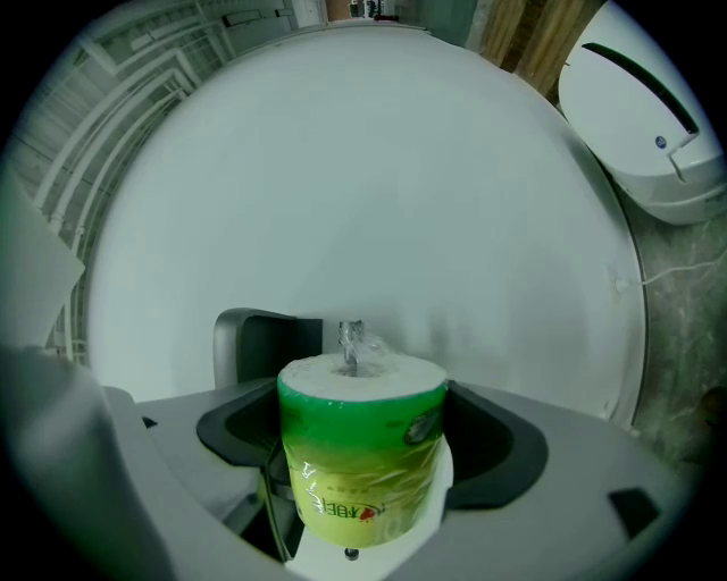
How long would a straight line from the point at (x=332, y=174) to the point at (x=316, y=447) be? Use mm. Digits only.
278
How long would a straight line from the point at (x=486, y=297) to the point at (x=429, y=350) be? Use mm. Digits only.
91
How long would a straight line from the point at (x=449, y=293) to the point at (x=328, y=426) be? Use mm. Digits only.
170
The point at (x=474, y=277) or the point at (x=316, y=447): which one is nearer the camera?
point at (x=316, y=447)
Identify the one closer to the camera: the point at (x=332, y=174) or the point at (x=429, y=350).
point at (x=429, y=350)
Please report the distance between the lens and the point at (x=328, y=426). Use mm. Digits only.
61
